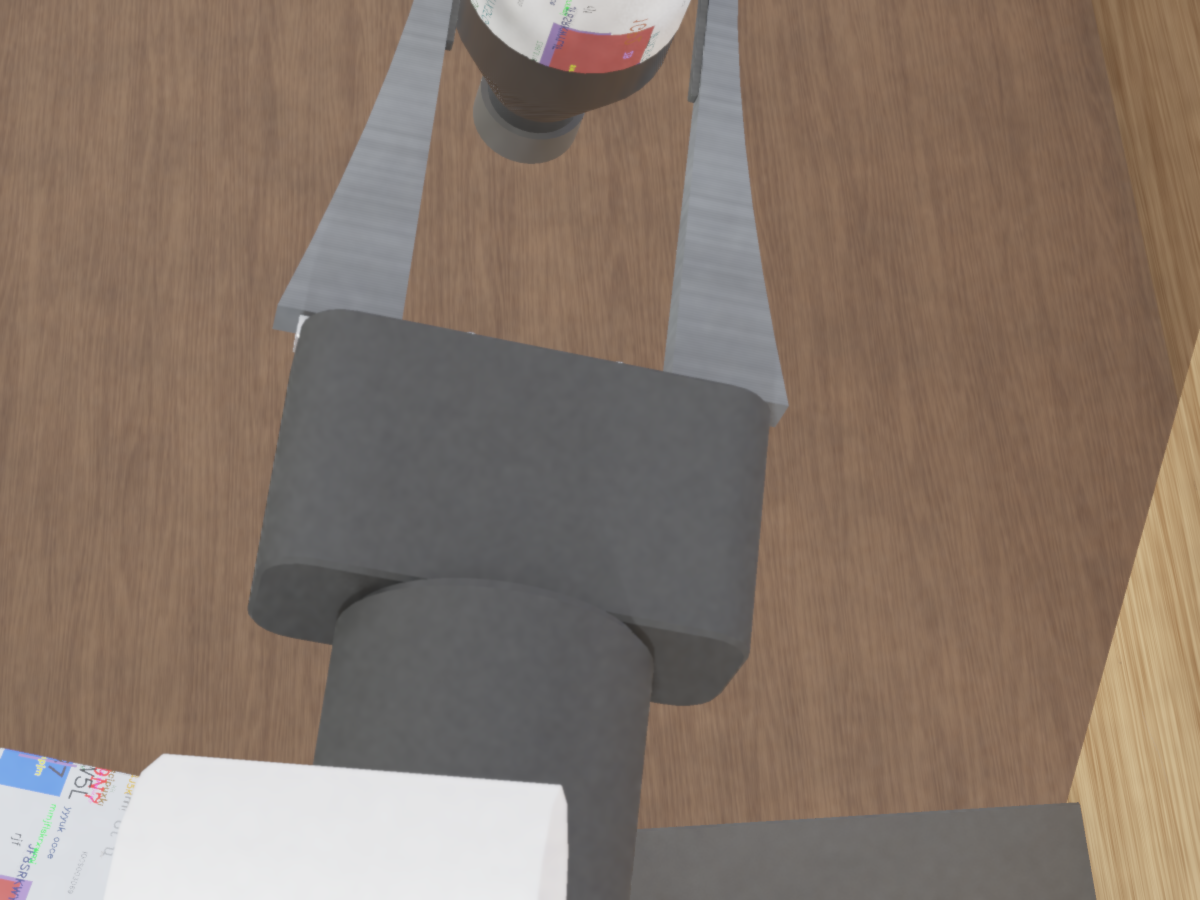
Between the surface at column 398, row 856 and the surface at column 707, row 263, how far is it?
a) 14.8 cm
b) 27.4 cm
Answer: b
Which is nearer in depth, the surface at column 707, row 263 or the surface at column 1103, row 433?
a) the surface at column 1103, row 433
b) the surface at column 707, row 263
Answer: b
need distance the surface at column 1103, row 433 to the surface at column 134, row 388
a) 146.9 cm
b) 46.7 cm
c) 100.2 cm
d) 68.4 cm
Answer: d
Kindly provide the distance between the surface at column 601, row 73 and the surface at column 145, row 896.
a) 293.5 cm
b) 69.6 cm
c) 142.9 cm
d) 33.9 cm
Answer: d
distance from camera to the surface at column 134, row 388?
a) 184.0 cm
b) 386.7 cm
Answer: a
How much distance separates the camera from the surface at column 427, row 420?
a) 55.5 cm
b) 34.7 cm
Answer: a
